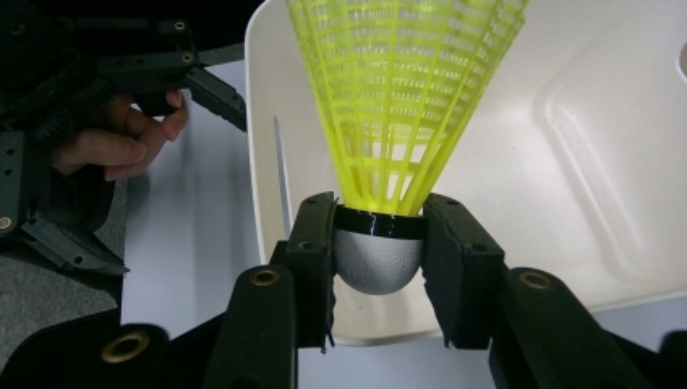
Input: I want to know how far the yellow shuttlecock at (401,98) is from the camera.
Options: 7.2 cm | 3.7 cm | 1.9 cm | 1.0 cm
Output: 7.2 cm
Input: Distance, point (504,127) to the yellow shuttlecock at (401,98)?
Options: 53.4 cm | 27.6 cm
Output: 27.6 cm
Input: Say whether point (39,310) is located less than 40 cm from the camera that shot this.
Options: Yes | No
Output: No
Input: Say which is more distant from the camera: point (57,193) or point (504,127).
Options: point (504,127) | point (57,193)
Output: point (504,127)
